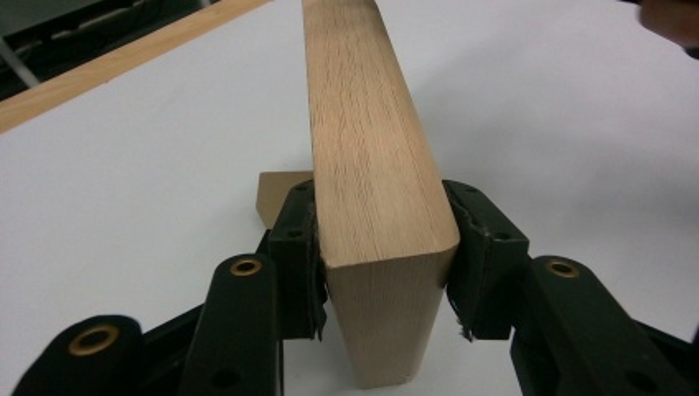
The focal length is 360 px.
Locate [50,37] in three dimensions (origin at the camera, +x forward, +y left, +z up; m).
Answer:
(1.641, 1.378, 0.742)

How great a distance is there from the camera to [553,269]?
0.208 ft

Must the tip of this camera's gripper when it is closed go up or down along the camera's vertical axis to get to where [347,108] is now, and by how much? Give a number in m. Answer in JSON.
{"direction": "up", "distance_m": 0.028}

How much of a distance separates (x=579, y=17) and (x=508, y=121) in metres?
0.186

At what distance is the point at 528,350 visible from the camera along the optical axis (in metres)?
0.063

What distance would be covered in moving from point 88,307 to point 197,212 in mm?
77

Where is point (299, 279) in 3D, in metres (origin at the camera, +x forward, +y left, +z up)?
(0.069, 0.009, -0.016)

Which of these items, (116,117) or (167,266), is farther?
(116,117)

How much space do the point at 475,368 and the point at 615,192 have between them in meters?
0.147

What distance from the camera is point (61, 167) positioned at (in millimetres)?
262

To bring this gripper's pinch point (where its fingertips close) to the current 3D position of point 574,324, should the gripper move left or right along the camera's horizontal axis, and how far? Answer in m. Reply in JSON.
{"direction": "right", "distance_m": 0.022}

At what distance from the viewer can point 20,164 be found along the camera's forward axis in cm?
26.7

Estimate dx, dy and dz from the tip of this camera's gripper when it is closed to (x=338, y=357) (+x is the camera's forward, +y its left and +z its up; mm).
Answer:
(58, 15, -70)

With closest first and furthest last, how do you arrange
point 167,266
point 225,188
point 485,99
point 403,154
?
point 403,154 < point 167,266 < point 225,188 < point 485,99

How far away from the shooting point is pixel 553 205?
0.216 meters

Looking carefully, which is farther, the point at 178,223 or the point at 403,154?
the point at 178,223

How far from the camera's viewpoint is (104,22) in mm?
1739

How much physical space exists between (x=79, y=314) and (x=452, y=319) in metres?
0.198

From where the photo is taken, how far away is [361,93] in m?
0.090

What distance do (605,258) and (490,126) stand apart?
0.115 metres

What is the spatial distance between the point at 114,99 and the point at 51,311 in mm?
193

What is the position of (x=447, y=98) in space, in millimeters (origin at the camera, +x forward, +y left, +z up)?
(283, -79, 79)

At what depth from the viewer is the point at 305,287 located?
0.227 ft

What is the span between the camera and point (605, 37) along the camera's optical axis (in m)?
0.326

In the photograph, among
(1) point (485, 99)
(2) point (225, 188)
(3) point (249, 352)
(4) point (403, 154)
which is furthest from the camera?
(1) point (485, 99)

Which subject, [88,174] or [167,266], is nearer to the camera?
[167,266]

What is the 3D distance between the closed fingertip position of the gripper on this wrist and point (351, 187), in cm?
4.3
